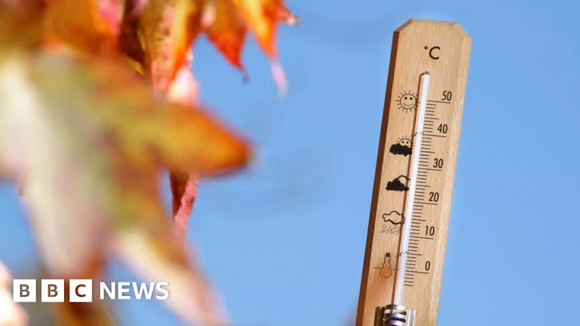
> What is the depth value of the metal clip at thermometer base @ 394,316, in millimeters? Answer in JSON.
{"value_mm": 614}
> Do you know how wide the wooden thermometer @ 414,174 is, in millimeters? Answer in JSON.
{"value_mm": 40}
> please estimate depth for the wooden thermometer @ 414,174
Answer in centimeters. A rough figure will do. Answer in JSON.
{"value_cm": 62}
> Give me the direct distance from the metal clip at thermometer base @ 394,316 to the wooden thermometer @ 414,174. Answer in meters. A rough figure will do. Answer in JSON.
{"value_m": 0.07}
